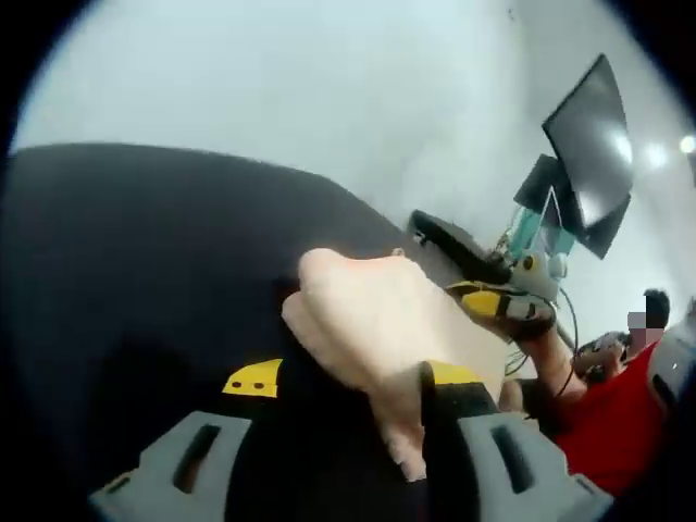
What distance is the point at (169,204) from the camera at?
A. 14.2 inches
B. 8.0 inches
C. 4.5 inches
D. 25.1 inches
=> B
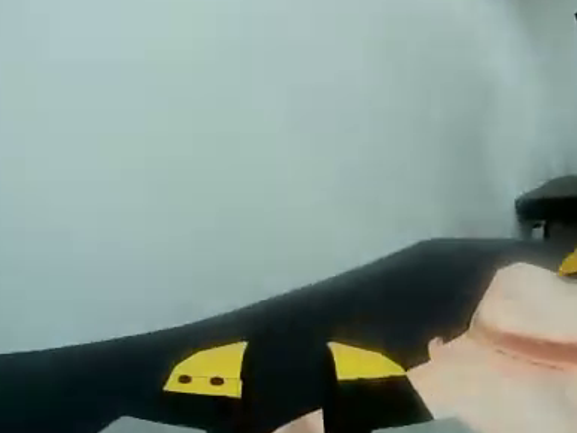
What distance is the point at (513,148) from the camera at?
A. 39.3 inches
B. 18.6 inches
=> A
